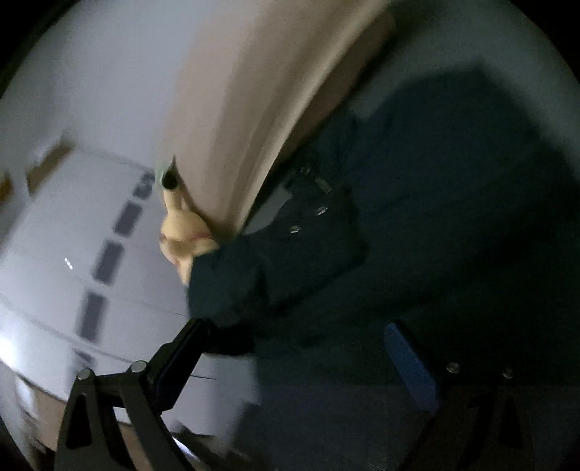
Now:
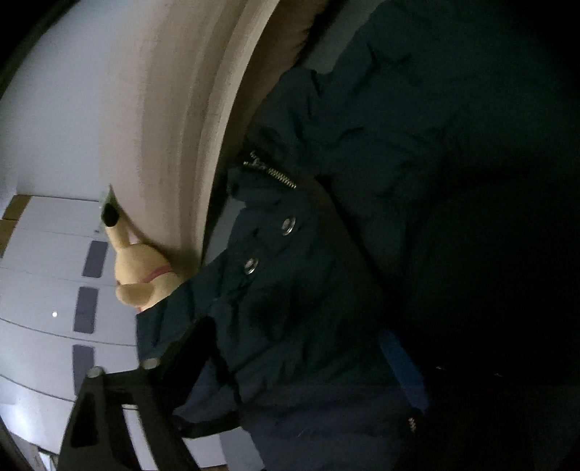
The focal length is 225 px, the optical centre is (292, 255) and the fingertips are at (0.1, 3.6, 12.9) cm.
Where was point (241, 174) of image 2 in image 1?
[297, 176]
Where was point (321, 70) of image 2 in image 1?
[360, 113]
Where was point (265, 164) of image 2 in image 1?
[315, 172]
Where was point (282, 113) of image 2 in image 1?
[329, 147]
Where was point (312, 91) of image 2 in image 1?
[351, 132]
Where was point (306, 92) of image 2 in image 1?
[347, 132]
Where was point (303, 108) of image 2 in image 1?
[343, 142]
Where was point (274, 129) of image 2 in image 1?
[323, 155]
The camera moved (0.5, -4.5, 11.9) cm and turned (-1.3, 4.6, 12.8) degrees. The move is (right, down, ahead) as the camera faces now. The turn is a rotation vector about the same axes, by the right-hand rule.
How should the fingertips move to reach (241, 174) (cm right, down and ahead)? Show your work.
In image 1: (297, 176)
Lens distortion: too large to triangulate
Estimated depth ≈ 20.5 cm
Right of the camera ≈ -4.9 cm
Down from the camera ≈ -7.8 cm
Offset = (right, down, depth) - fingertips = (-4.9, -7.8, 20.5) - (0.1, 3.6, 12.9) = (-5.0, -11.4, 7.6) cm
If I closed now, would that point be between the fingertips? no
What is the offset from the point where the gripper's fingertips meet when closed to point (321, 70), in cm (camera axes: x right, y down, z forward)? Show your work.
In image 1: (360, 113)
Lens distortion: too large to triangulate
Estimated depth ≈ 18.9 cm
Right of the camera ≈ 3.3 cm
Down from the camera ≈ -21.0 cm
Offset = (right, down, depth) - fingertips = (3.3, -21.0, 18.9) - (0.1, 3.6, 12.9) = (3.2, -24.6, 6.0) cm
If I closed now, would that point be between the fingertips? no
